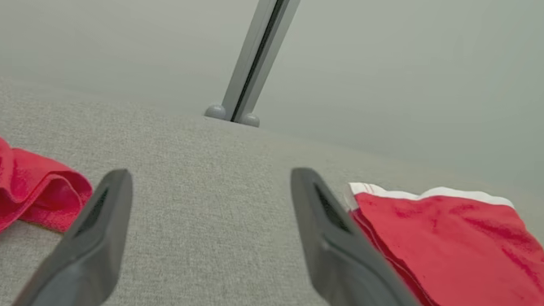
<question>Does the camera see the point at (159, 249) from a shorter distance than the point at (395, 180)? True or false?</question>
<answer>true</answer>
